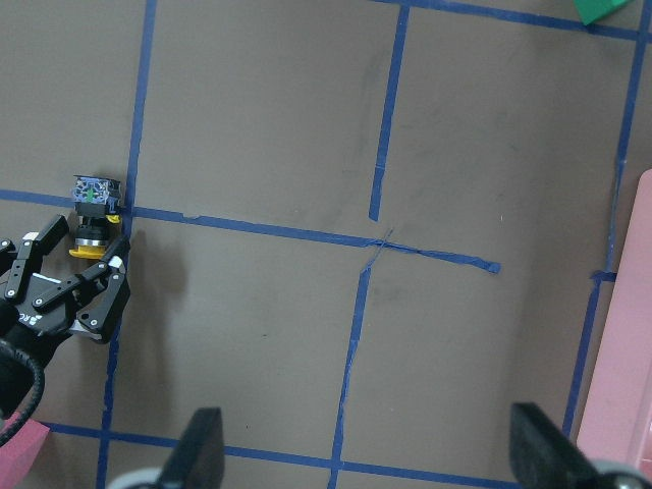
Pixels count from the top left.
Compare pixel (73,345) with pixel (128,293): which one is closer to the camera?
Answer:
Pixel (128,293)
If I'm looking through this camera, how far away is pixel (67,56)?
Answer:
46.1cm
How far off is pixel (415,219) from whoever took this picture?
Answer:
47.5cm
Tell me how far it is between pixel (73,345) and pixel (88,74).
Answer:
27.3cm
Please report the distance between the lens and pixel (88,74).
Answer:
46.2cm
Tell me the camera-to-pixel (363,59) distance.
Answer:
46.1cm
